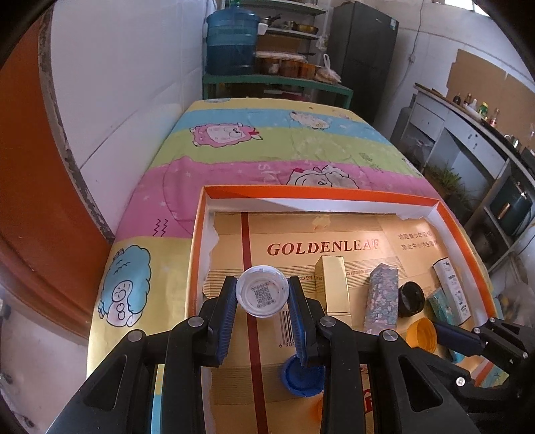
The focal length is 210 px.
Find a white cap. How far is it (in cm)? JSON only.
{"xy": [262, 289], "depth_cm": 12.2}
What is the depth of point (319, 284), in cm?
14.2
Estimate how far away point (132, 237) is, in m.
0.168
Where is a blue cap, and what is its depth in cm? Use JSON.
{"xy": [303, 382], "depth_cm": 9.9}
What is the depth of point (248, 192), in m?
0.180
